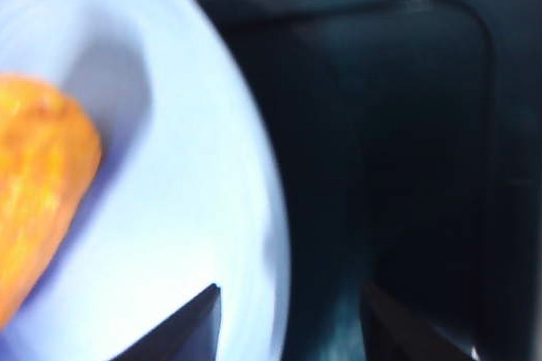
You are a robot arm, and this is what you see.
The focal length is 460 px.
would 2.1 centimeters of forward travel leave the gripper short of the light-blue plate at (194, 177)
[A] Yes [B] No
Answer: A
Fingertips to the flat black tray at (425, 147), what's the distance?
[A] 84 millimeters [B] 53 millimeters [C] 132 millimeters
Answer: B
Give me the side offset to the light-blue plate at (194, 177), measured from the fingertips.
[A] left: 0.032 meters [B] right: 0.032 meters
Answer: A
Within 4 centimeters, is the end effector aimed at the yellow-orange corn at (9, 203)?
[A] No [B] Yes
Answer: A
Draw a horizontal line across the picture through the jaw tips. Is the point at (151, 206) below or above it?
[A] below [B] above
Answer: B
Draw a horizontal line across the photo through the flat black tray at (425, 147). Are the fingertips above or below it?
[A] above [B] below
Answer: B
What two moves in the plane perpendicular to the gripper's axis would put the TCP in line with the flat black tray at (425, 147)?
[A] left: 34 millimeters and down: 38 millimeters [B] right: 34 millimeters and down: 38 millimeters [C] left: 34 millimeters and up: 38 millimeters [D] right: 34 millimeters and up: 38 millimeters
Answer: D
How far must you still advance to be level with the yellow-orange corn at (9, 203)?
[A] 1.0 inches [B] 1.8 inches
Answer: A
